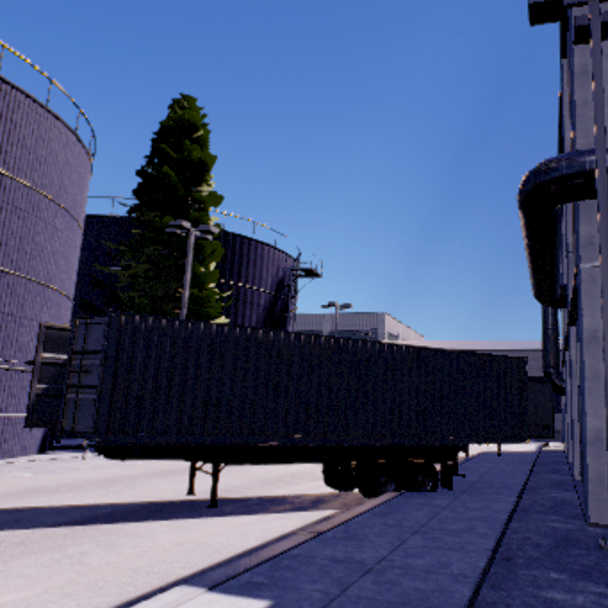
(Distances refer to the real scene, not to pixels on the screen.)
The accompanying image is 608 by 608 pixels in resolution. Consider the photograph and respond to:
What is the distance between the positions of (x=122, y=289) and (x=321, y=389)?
2247 cm

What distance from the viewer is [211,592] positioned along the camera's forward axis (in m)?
5.88

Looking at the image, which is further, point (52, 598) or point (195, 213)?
point (195, 213)

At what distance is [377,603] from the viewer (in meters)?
5.55

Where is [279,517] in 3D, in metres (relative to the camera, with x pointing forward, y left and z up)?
(11.31, 0.42, -4.18)

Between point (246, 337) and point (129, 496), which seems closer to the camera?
point (246, 337)

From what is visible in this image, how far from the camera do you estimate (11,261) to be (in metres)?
20.2

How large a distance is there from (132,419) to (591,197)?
383 inches

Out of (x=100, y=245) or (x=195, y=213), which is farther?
(x=100, y=245)

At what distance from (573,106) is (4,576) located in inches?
509

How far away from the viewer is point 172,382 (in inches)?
453

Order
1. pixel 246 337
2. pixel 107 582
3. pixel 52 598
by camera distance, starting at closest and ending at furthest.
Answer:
pixel 52 598
pixel 107 582
pixel 246 337

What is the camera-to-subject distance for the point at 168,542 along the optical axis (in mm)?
9149

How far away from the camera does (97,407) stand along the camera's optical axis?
10829 millimetres

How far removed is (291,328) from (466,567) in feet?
108

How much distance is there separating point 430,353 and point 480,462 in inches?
401

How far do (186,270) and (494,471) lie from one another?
16.1 metres

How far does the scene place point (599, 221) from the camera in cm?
946

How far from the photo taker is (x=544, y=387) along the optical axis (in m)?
23.2

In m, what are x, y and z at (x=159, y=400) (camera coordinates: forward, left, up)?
(11.35, 2.68, -1.84)

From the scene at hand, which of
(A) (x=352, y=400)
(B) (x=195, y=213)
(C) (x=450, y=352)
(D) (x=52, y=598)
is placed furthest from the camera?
(B) (x=195, y=213)

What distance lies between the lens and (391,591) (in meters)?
5.93

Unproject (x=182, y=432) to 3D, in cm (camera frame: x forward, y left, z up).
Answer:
(1144, 227, -249)
